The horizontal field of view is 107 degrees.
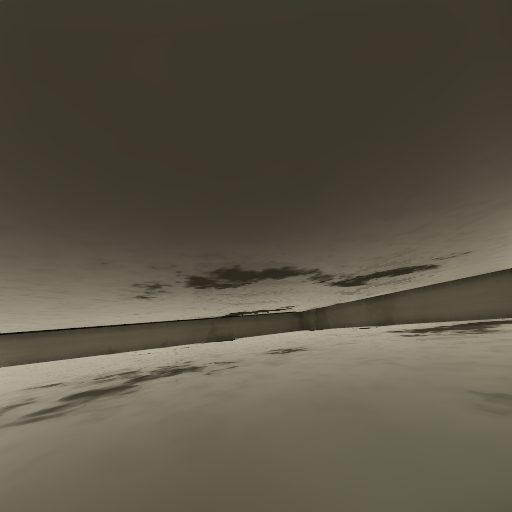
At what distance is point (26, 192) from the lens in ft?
0.450

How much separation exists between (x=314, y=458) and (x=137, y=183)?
18.7 centimetres

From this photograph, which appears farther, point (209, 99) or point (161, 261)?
point (161, 261)

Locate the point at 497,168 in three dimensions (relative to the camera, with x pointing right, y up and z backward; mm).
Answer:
(209, 76, -164)

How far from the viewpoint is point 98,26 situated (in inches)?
2.73

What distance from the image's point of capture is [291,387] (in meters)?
0.169

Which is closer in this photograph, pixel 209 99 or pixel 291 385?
pixel 209 99

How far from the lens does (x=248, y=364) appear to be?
305 millimetres

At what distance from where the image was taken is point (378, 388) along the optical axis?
0.145m

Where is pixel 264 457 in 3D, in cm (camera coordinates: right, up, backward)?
(0.4, -8.7, -8.1)

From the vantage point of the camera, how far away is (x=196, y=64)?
82 millimetres

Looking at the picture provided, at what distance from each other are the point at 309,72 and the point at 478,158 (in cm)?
16.5

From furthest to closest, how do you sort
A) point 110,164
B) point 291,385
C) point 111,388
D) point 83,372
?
point 83,372 → point 111,388 → point 291,385 → point 110,164

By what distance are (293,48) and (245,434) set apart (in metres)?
0.185

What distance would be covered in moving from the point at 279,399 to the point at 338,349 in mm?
267

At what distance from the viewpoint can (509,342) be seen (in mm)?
260

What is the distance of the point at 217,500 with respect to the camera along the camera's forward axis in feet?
0.206

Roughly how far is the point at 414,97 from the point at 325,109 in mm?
48

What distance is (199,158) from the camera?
0.125 metres

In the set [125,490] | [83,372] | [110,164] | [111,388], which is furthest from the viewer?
[83,372]

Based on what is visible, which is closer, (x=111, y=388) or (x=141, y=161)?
(x=141, y=161)

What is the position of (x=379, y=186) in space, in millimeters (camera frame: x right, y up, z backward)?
(111, 63, -171)

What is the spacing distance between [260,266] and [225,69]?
291 millimetres
